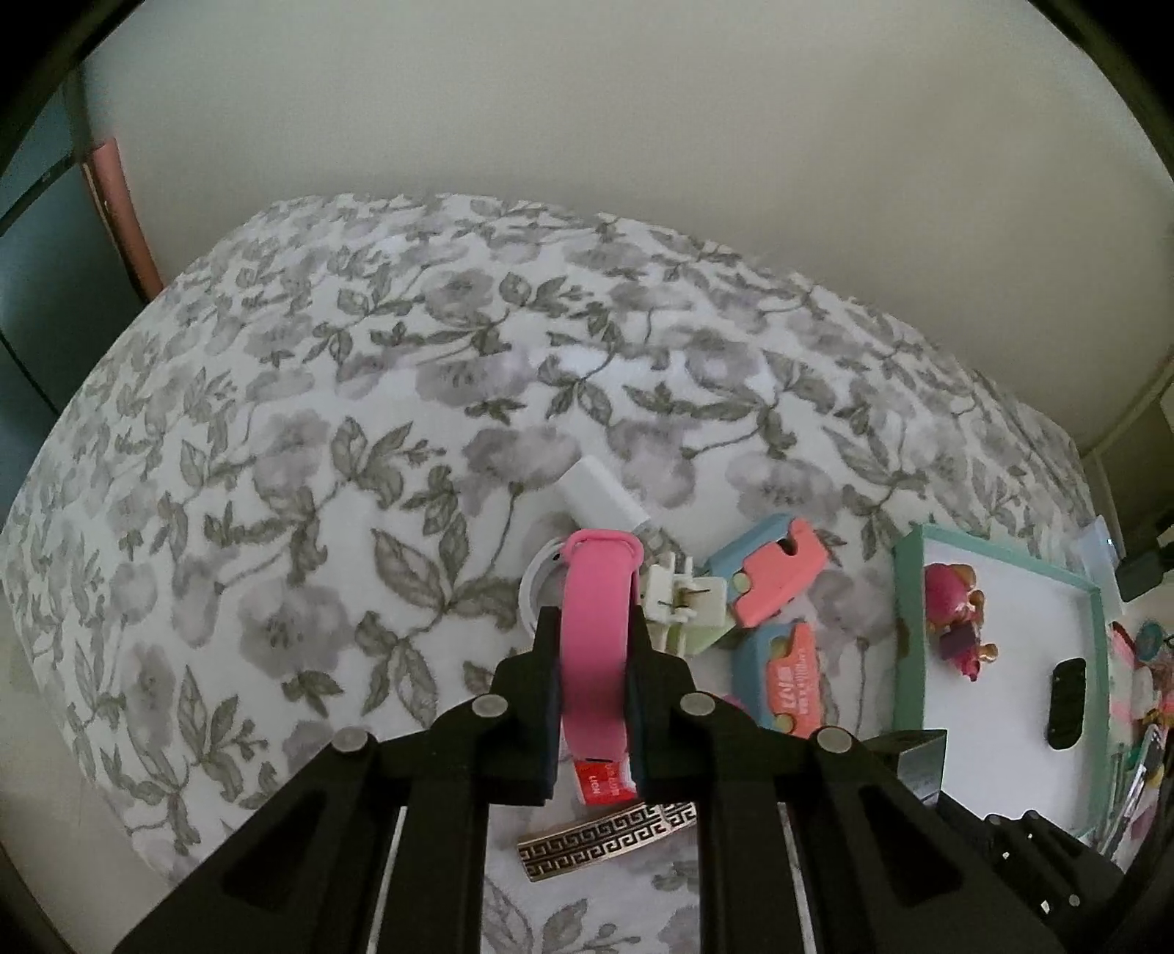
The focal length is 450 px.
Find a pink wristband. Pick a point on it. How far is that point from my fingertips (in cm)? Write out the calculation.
Where the fingertips would meet: pixel (584, 622), depth ≈ 13.1 cm
Pink wristband: pixel (601, 591), depth ≈ 10.6 cm
Ahead = object depth − fingertip depth = 10.6 − 13.1 = -2.5 cm
Right of the fingertips ≈ 0.4 cm
Down from the fingertips ≈ -1.4 cm
Total distance = √(ahead² + right² + down²) = √((-2.5)² + 0.4² + (-1.4)²) = 2.9 cm
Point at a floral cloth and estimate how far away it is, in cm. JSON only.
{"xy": [275, 531], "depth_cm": 22.3}
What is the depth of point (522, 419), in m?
0.27
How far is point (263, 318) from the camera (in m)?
0.32
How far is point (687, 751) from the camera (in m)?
0.07
